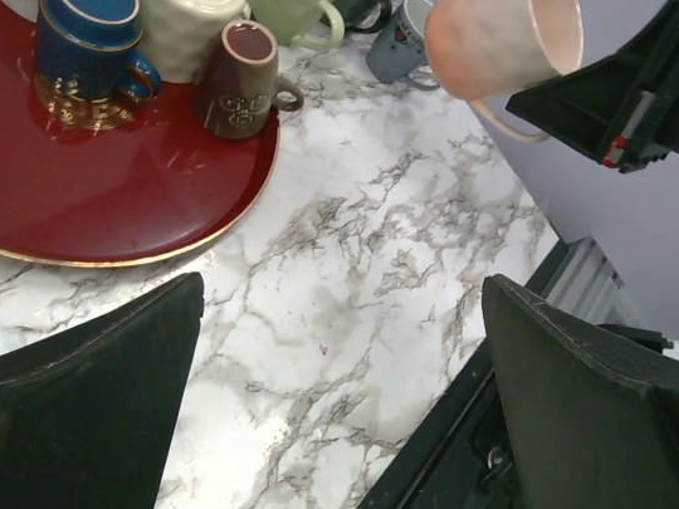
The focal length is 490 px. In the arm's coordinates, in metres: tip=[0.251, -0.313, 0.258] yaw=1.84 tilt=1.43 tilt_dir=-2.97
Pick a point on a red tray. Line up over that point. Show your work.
Red tray: at (53, 192)
Spot straight below the gripper: (149, 405)
Offset right in the image ≈ -0.091 m
Offset up in the image ≈ 0.129 m
Image right, in the arm's axes = (cos(yaw), sin(yaw)) = (cos(1.84), sin(1.84)) = (-0.266, 0.964)
Image up, in the arm's axes = (-sin(yaw), cos(yaw)) = (-0.964, -0.266)
Move = offset right · image right + offset up · image up = -0.091 · (-0.266, 0.964) + 0.129 · (-0.964, -0.266) = (-0.100, -0.122) m
Goal = tip + move = (0.251, -0.313) + (-0.100, -0.122) = (0.151, -0.435) m
Distance to move = √((-0.100)² + (-0.122)²) = 0.158 m
Already lined up (within 0.02 m)? 0.158 ≥ 0.02, so no
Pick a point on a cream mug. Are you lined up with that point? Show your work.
Cream mug: at (506, 33)
Spot straight below the gripper: (149, 405)
Offset right in the image ≈ 0.129 m
Offset up in the image ≈ 0.212 m
Image right, in the arm's axes = (cos(yaw), sin(yaw)) = (cos(1.84), sin(1.84)) = (-0.266, 0.964)
Image up, in the arm's axes = (-sin(yaw), cos(yaw)) = (-0.964, -0.266)
Move = offset right · image right + offset up · image up = 0.129 · (-0.266, 0.964) + 0.212 · (-0.964, -0.266) = (-0.239, 0.068) m
Goal = tip + move = (0.251, -0.313) + (-0.239, 0.068) = (0.012, -0.245) m
Distance to move = √((-0.239)² + 0.068²) = 0.248 m
Lined up (within 0.02 m)? 0.248 ≥ 0.02, so no
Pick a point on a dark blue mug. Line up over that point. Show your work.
Dark blue mug: at (87, 24)
Spot straight below the gripper: (149, 405)
Offset right in the image ≈ -0.102 m
Offset up in the image ≈ 0.210 m
Image right, in the arm's axes = (cos(yaw), sin(yaw)) = (cos(1.84), sin(1.84)) = (-0.266, 0.964)
Image up, in the arm's axes = (-sin(yaw), cos(yaw)) = (-0.964, -0.266)
Move = offset right · image right + offset up · image up = -0.102 · (-0.266, 0.964) + 0.210 · (-0.964, -0.266) = (-0.175, -0.154) m
Goal = tip + move = (0.251, -0.313) + (-0.175, -0.154) = (0.076, -0.467) m
Distance to move = √((-0.175)² + (-0.154)²) = 0.233 m
Already lined up (within 0.02 m)? 0.233 ≥ 0.02, so no
